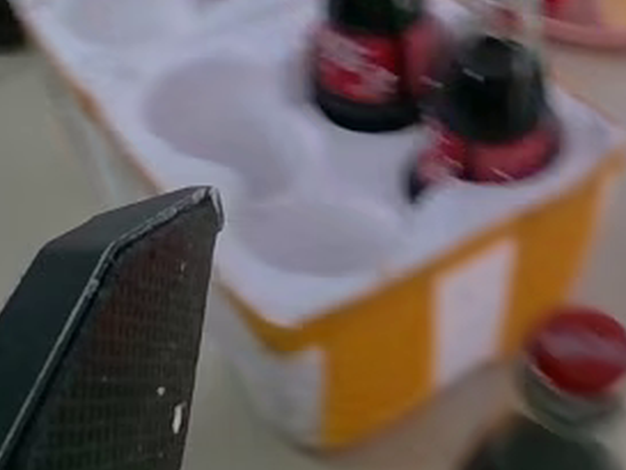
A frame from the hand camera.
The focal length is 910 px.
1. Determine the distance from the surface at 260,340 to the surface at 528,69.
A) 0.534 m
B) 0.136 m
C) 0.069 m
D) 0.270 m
B)
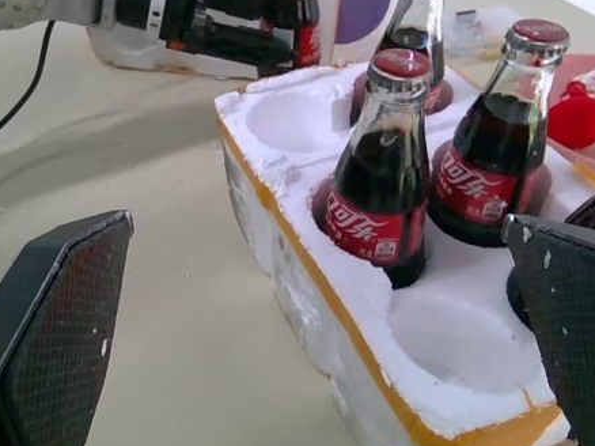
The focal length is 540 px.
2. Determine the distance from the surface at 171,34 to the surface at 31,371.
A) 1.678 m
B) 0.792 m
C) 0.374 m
C)
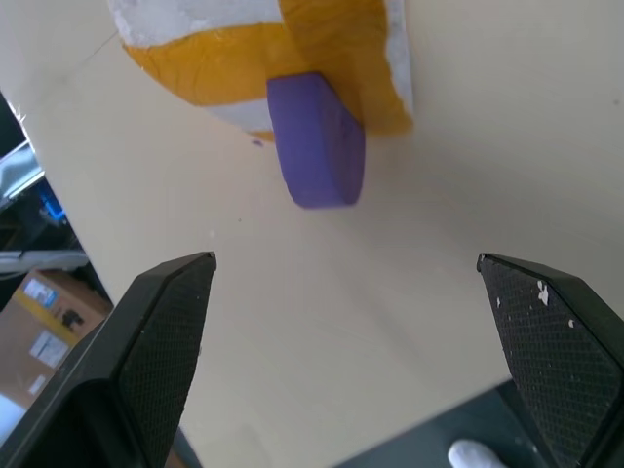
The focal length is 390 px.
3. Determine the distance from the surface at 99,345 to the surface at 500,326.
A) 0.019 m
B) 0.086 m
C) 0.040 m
B)
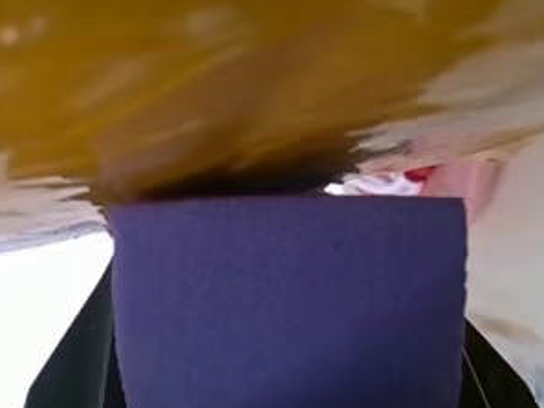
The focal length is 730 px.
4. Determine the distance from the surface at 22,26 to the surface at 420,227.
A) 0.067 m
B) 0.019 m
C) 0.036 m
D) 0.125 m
C)
